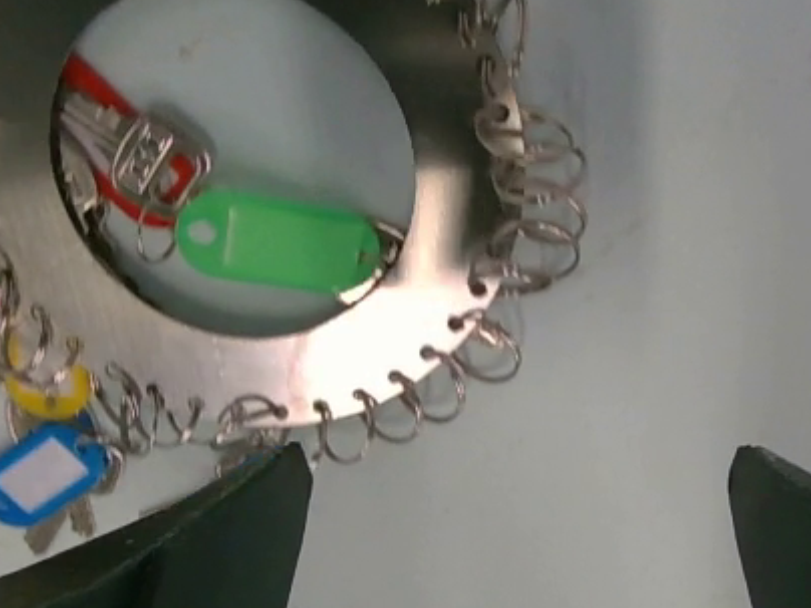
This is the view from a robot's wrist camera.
To reach the green tag at x=237, y=235, the yellow-tagged key at x=59, y=404 would have to move horizontally in the image, toward the right.
Sliding the green tag at x=237, y=235 over to the yellow-tagged key at x=59, y=404 would move it in the image in this vertical direction: down.
